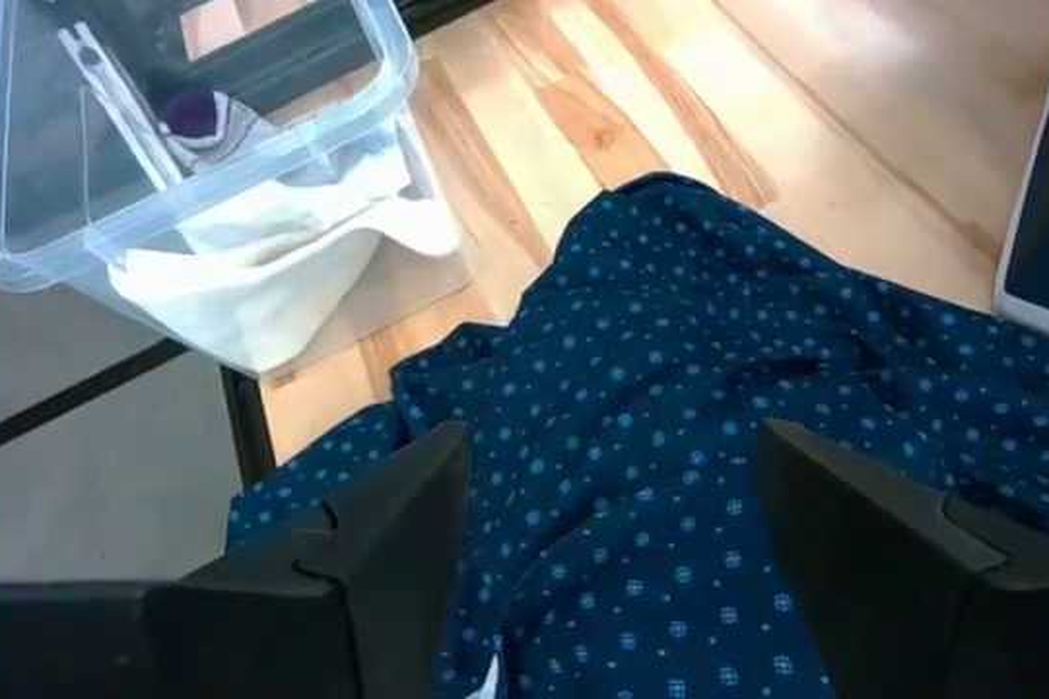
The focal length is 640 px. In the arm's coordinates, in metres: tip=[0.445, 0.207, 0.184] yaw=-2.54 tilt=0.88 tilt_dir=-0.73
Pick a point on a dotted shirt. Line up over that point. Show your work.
Dotted shirt: pixel (694, 331)
Going straight down, the gripper lands at: (688, 550)
Error right in the image ≈ 0.006 m
Error up in the image ≈ 0.088 m
Image right, in the arm's axes = (cos(yaw), sin(yaw)) = (cos(-2.54), sin(-2.54)) = (-0.824, -0.566)
Image up, in the arm's axes = (-sin(yaw), cos(yaw)) = (0.566, -0.824)
Move = error right × image right + error up × image up = 0.006 × (-0.824, -0.566) + 0.088 × (0.566, -0.824) = (0.045, -0.076) m
Target = tip + move = (0.445, 0.207) + (0.045, -0.076) = (0.490, 0.131) m
Length of the move = √(0.045² + (-0.076)²) = 0.088 m
Lined up before moving (within 0.02 m)? 0.088 ≥ 0.02, so no
